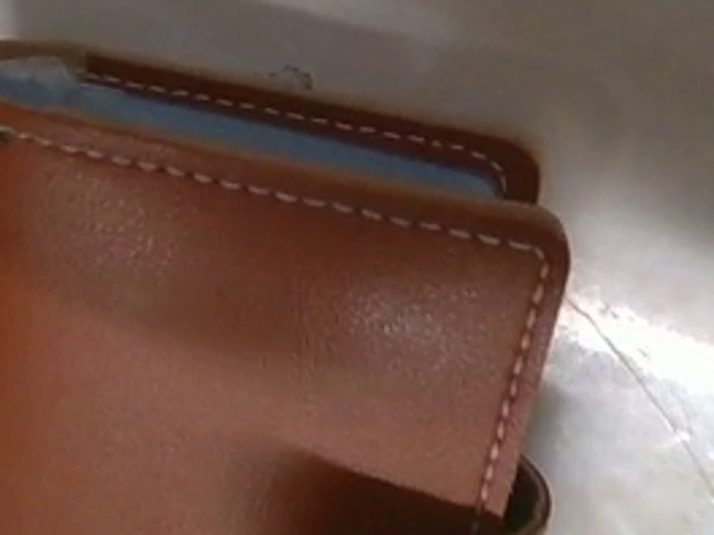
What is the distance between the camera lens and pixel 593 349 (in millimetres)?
133

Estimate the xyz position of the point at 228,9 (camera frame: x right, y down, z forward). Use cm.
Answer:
(-1.6, -3.1, 12.7)

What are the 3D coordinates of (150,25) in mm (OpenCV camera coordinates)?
(-26, -30, 131)

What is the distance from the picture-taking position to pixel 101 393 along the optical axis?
0.125 meters

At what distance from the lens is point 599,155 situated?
12.3cm

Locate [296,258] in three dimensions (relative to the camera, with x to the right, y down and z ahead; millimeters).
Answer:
(-6, -1, 114)

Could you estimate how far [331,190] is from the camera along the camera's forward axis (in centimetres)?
11.0

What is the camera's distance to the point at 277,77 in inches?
5.08

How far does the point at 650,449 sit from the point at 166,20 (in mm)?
81

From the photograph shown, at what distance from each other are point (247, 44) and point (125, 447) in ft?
0.165

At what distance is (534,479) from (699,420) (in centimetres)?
2.2

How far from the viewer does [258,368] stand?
12.0 centimetres

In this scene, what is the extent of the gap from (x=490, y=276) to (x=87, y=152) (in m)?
0.045

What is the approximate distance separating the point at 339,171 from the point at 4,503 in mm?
64

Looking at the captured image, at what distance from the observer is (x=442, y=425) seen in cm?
11.9

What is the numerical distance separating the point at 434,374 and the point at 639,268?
30 mm

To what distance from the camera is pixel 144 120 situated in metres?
0.121

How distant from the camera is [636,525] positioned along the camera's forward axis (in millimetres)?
141
